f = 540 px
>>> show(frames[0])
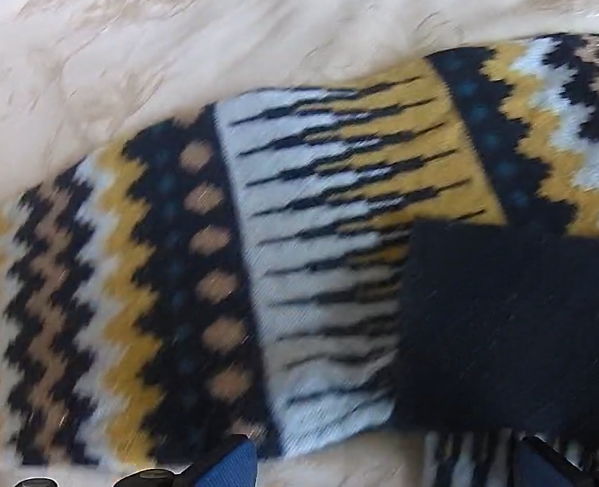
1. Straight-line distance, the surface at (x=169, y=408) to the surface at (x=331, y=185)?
9.1 cm
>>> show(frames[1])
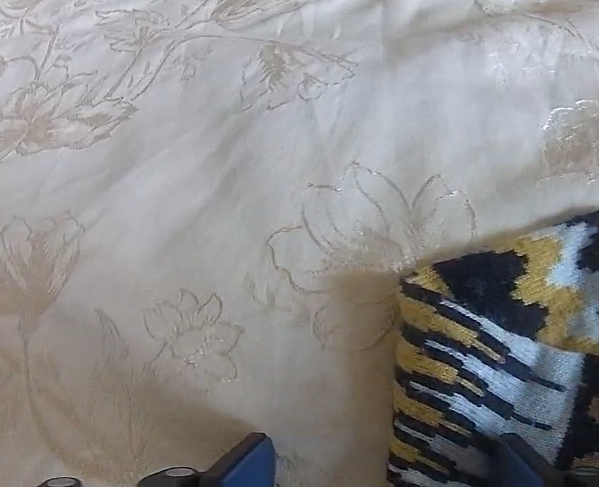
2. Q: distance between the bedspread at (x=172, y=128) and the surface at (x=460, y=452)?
15.6 cm
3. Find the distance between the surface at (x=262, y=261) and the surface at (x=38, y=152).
12.0 cm
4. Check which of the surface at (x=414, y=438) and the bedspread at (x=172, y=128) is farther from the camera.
the bedspread at (x=172, y=128)
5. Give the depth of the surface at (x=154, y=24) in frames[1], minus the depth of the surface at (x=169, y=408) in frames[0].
9.4 cm
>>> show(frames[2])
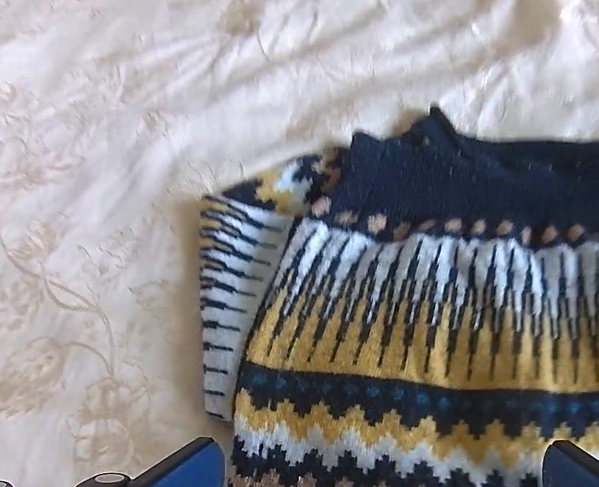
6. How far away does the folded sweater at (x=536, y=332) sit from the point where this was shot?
24.9 cm
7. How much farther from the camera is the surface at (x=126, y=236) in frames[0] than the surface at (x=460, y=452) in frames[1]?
7.4 cm
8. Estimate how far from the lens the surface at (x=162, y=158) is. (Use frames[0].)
20.4 cm
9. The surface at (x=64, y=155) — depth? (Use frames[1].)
20.6 cm
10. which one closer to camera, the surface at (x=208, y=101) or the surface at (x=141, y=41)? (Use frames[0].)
the surface at (x=208, y=101)
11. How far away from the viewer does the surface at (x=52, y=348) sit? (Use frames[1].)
15.7 cm
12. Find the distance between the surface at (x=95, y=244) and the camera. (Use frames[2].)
35.2 cm
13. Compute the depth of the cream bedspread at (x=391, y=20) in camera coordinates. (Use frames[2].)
47.3 cm
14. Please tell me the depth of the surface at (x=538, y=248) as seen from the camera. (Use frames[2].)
28.4 cm
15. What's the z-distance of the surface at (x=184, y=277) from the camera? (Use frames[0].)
18.1 cm
